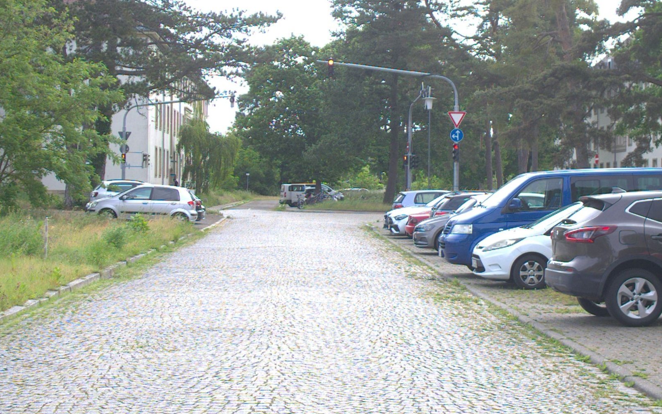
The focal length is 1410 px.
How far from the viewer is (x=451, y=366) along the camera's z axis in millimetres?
12220

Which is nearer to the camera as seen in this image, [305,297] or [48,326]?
[48,326]

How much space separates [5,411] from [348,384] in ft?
8.93

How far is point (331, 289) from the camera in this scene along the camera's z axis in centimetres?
2144

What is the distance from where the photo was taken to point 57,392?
10.5 meters

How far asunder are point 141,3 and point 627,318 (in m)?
53.0

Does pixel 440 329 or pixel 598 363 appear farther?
pixel 440 329

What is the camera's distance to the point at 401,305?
18.4m

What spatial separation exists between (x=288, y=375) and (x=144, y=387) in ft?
4.10

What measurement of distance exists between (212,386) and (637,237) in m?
7.26

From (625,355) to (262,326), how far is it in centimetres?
385

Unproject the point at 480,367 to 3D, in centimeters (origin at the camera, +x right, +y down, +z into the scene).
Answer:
(130, 138, 1227)

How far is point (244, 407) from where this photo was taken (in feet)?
31.8

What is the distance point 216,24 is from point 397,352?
58.4 metres

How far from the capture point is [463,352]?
13.3 m

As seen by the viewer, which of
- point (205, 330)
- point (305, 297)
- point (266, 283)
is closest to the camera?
point (205, 330)

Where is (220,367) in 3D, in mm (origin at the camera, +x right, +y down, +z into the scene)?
(-931, 1341, 11899)

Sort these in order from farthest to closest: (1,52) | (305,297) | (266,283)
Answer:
(1,52), (266,283), (305,297)

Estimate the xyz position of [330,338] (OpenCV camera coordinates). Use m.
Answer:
(-0.01, 1.31, 14.26)

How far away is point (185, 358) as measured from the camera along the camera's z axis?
41.0 ft

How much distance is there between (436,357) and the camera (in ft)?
42.1

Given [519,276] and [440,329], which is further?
[519,276]

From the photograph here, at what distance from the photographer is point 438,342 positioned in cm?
1413
